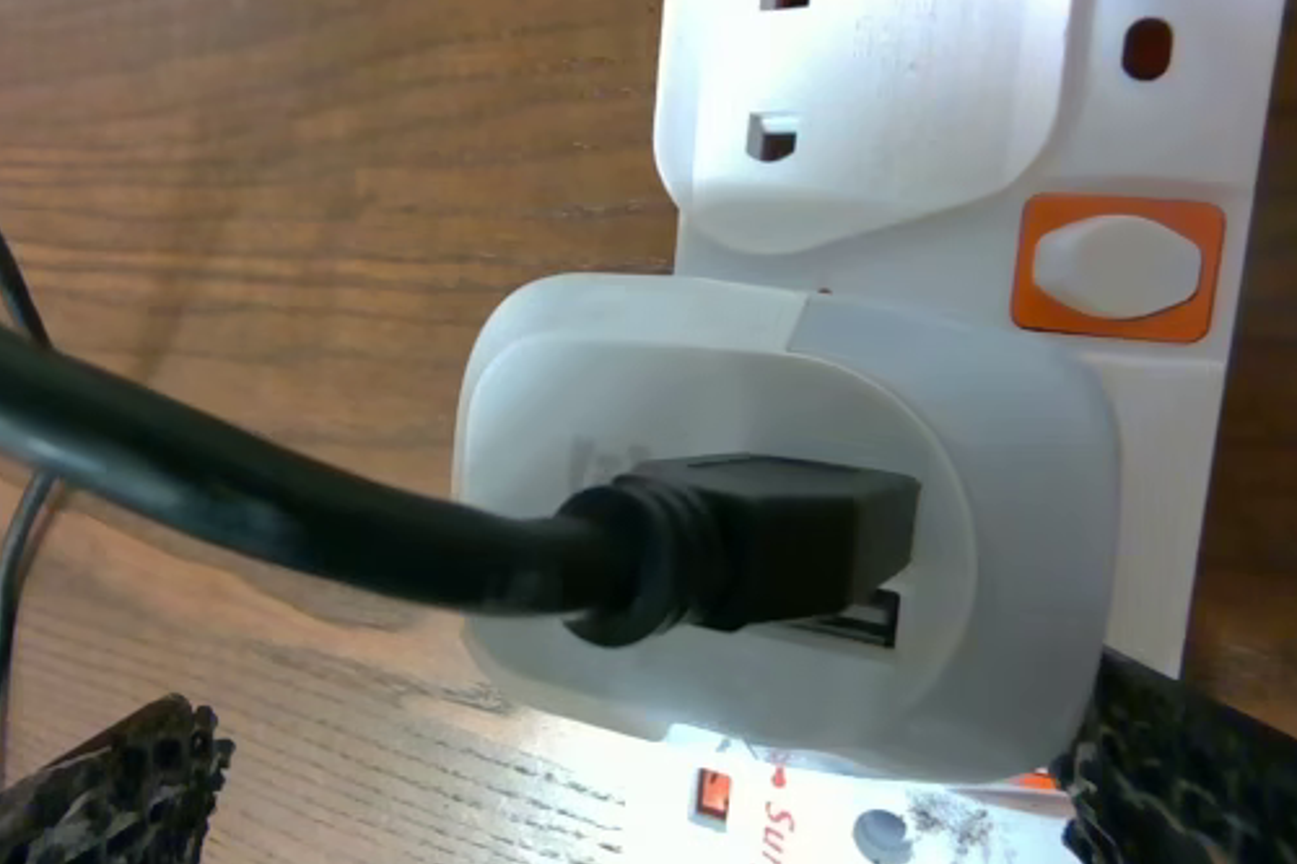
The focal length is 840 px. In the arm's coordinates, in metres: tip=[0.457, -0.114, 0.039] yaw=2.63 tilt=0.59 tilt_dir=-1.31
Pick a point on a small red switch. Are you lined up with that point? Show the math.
Small red switch: pixel (712, 792)
Where the gripper would land: (594, 746)
Error right in the image ~ 0.006 m
Error up in the image ~ -0.015 m
Image right, in the arm's axes = (cos(yaw), sin(yaw)) = (cos(2.63), sin(2.63)) = (-0.872, 0.490)
Image up, in the arm's axes = (-sin(yaw), cos(yaw)) = (-0.490, -0.872)
Move = error right * image right + error up * image up = 0.006 * (-0.872, 0.490) + (-0.015) * (-0.490, -0.872) = (0.002, 0.016) m
New position = tip + move = (0.457, -0.114) + (0.002, 0.016) = (0.459, -0.098) m
Length of the move = sqrt(0.002**2 + 0.016**2) = 0.016 m
Lined up (within 0.02 m)? 0.016 < 0.02, so yes
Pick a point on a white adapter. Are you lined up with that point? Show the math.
White adapter: pixel (1041, 520)
Where the gripper would land: (594, 746)
Error right in the image ~ 0.045 m
Error up in the image ~ 0.029 m
Image right, in the arm's axes = (cos(yaw), sin(yaw)) = (cos(2.63), sin(2.63)) = (-0.872, 0.490)
Image up, in the arm's axes = (-sin(yaw), cos(yaw)) = (-0.490, -0.872)
Move = error right * image right + error up * image up = 0.045 * (-0.872, 0.490) + 0.029 * (-0.490, -0.872) = (-0.053, -0.003) m
New position = tip + move = (0.457, -0.114) + (-0.053, -0.003) = (0.404, -0.117) m
Length of the move = sqrt((-0.053)**2 + (-0.003)**2) = 0.053 m
Lined up (within 0.02 m)? 0.053 >= 0.02, so no
